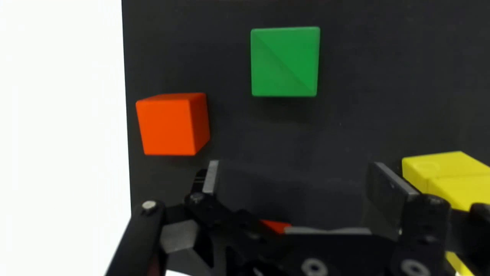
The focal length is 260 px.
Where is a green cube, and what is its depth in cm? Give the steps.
Pixel: (285, 61)
Edge pixels: (285, 27), (285, 96)
Apparent span = 96 - 27 = 69 px
True span ≈ 4.9 cm
Depth = focal length × true span / apparent span = 260 × 4.9 / 69 = 18.5 cm
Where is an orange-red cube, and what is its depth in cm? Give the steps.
Pixel: (172, 124)
Edge pixels: (139, 128), (209, 122)
Apparent span = √((209 - 139)² + (128 - 122)²) = 70 px
True span ≈ 6.5 cm
Depth = focal length × true span / apparent span = 260 × 6.5 / 70 = 24.1 cm
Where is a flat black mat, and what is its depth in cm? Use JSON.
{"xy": [348, 130], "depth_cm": 24.9}
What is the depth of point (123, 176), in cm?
31.2
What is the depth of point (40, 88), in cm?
29.5
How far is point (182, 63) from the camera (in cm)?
25.8
